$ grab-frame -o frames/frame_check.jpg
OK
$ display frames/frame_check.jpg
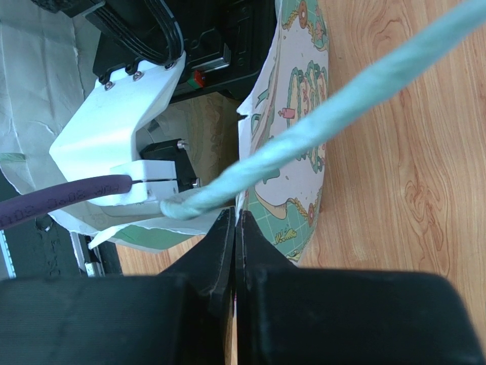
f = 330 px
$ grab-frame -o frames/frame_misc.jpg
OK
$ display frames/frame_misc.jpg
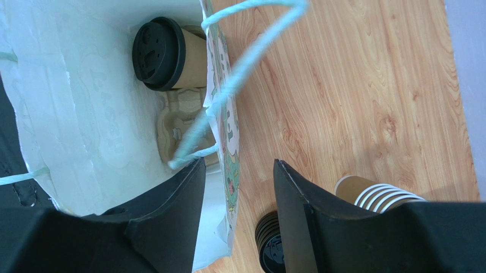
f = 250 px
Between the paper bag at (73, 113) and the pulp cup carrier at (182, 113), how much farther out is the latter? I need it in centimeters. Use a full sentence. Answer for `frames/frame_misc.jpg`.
Along the optical axis, the pulp cup carrier at (182, 113) lies beyond the paper bag at (73, 113) by 20.4 cm.
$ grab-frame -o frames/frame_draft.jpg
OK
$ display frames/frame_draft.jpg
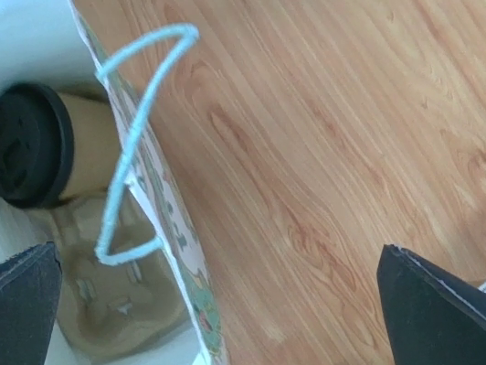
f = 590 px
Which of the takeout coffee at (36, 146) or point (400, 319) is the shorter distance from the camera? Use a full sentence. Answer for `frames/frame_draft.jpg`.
When the takeout coffee at (36, 146) and point (400, 319) are compared by distance to the camera, the closer is point (400, 319).
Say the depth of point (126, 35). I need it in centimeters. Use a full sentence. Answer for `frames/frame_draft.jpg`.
The distance from the camera to point (126, 35) is 52.9 cm.
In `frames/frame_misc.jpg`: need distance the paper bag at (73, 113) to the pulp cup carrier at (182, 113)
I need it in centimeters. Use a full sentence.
The straight-line distance between the paper bag at (73, 113) and the pulp cup carrier at (182, 113) is 20.9 cm.
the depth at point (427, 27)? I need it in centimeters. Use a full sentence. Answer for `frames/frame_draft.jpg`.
The estimated depth of point (427, 27) from the camera is 57.6 cm.
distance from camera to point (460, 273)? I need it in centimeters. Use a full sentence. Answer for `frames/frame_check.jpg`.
Measured from the camera, point (460, 273) is 35.8 cm away.
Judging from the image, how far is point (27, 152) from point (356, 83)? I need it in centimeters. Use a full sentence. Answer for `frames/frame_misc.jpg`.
The segment joining point (27, 152) and point (356, 83) has a length of 45.9 cm.
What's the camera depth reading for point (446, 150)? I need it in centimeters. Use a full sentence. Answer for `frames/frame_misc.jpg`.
Point (446, 150) appears at a camera distance of 47.5 cm.
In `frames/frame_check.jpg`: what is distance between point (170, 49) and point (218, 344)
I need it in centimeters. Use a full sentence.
Point (218, 344) lies at a distance from point (170, 49) of about 13.3 cm.
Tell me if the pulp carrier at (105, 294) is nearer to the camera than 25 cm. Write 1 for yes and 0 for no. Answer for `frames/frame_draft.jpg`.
0
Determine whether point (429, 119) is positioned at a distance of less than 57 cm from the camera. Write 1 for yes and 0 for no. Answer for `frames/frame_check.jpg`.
1
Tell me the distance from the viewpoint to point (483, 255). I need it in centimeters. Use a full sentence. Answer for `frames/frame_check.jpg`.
Point (483, 255) appears at a camera distance of 35.3 cm.
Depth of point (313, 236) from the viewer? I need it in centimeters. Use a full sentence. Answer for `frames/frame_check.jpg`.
Point (313, 236) appears at a camera distance of 37.7 cm.
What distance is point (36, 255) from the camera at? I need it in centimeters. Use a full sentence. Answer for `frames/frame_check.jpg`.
The distance from the camera to point (36, 255) comes out to 42.9 cm.
